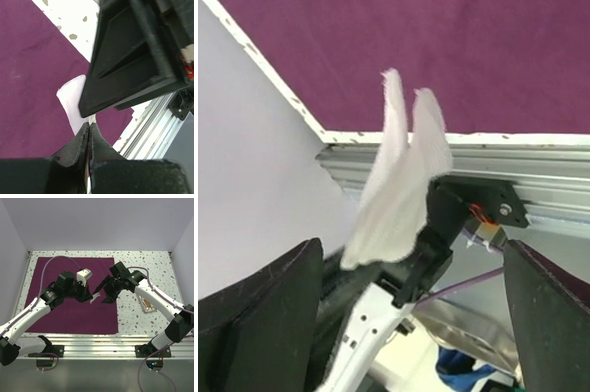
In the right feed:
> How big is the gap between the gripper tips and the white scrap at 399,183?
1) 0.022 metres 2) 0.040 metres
1)
